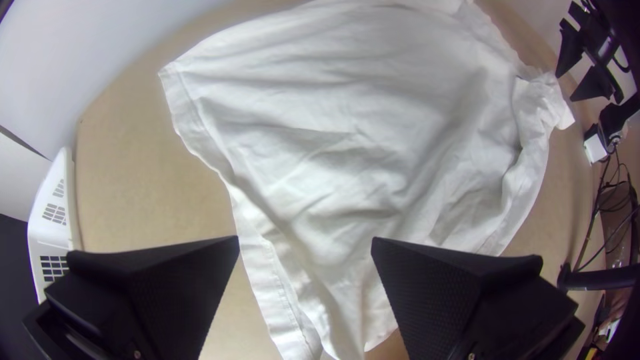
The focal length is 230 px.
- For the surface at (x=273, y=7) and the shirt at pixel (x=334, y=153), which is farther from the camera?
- My answer is the surface at (x=273, y=7).
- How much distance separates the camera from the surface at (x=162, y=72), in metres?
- 0.280 m, roughly.
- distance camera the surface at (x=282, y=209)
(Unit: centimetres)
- About 20.8 cm from the camera.
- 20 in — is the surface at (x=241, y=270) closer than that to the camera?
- yes
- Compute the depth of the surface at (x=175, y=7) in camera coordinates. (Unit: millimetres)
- Roughly 387 mm from the viewpoint.
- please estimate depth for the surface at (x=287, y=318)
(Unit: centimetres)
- 18.7 cm, roughly.
